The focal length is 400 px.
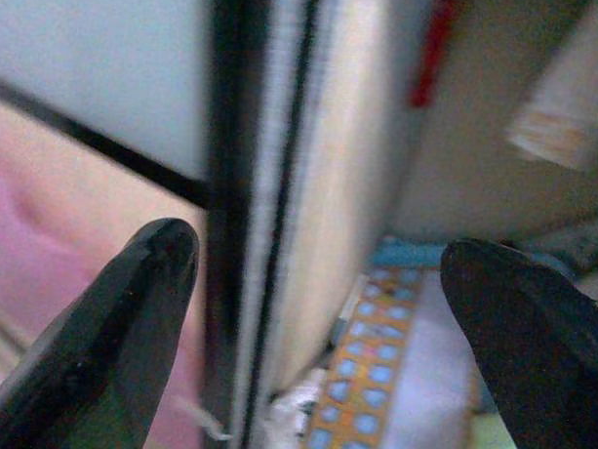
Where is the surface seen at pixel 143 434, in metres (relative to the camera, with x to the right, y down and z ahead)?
(-0.028, 0.038, 0.071)

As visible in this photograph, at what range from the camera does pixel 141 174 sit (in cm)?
31.2

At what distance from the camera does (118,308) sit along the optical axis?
63mm

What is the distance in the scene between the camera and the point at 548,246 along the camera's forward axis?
2.543 ft

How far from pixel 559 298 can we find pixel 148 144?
28.3 cm

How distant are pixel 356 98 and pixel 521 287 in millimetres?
366

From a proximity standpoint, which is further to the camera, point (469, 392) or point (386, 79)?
point (469, 392)

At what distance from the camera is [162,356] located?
0.077 metres

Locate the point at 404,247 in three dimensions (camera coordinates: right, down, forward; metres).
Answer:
(0.220, 0.048, 0.830)

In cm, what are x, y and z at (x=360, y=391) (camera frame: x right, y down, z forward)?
(9.7, 26.3, 62.6)

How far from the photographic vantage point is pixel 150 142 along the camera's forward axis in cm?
29.1

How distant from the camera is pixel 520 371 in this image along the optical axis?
7.2 centimetres

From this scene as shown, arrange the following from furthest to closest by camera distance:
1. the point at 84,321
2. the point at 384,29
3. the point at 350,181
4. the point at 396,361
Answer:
the point at 396,361, the point at 350,181, the point at 384,29, the point at 84,321

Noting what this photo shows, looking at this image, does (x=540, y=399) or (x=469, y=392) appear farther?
(x=469, y=392)

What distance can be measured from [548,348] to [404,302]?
27.32 inches

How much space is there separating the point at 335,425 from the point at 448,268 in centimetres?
58.3

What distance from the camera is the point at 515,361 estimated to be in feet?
0.242

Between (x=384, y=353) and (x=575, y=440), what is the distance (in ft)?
2.094

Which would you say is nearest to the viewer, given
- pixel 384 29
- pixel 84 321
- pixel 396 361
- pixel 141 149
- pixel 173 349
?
pixel 84 321

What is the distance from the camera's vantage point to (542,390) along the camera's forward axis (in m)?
0.066

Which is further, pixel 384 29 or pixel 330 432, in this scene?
pixel 330 432

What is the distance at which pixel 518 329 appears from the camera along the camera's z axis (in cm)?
7.2
